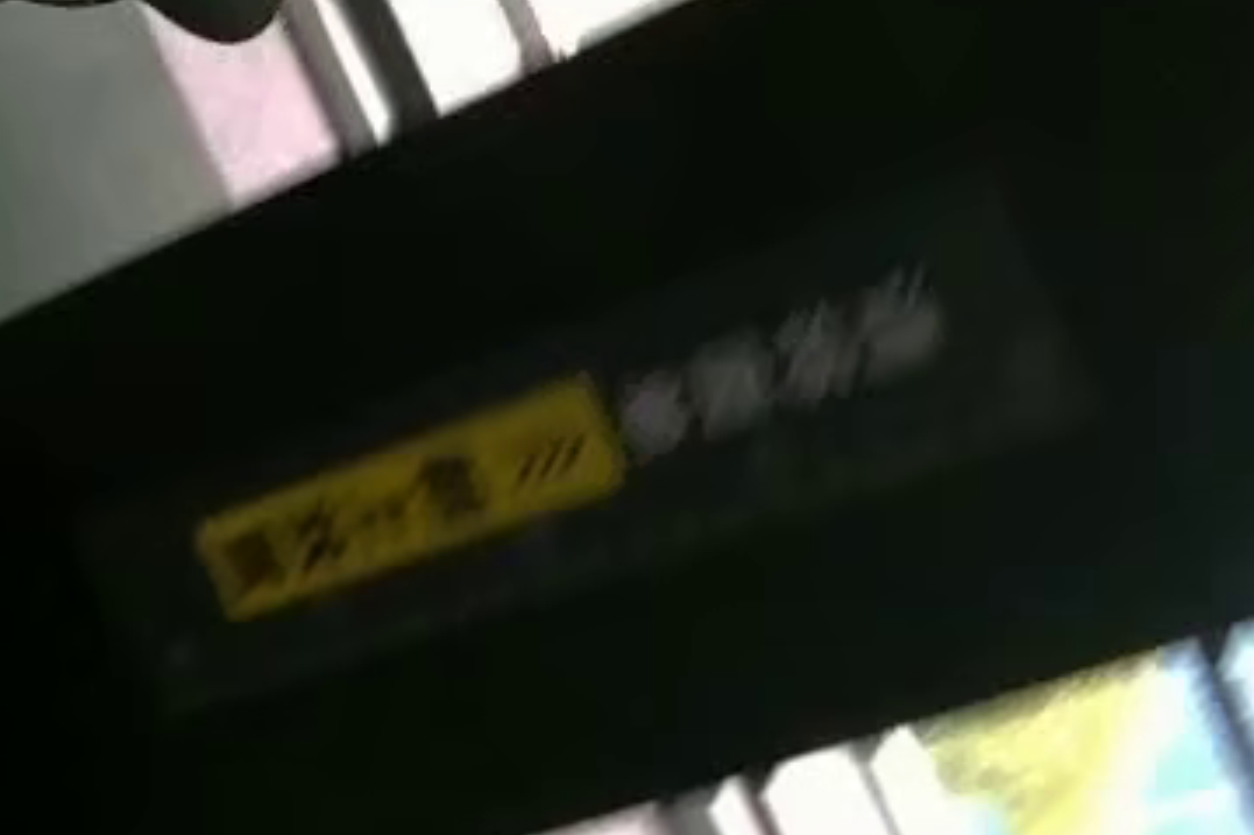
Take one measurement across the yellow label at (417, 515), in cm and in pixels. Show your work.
Physical size ≈ 2.4 cm
Edges: (392, 450), (432, 554)
Size in pixels = √((432 − 392)² + (554 − 450)²) = 111 px
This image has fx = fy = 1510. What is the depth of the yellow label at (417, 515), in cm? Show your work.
Depth = focal length × physical size ÷ size in pixels = 1510 × 2.4 ÷ 111 = 32.6 cm
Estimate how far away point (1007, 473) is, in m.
0.290
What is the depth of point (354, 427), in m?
0.318
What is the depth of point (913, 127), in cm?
27.7
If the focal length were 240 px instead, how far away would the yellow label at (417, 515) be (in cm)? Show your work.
Depth = focal length × physical size ÷ size in pixels = 240 × 2.4 ÷ 111 = 5.2 cm
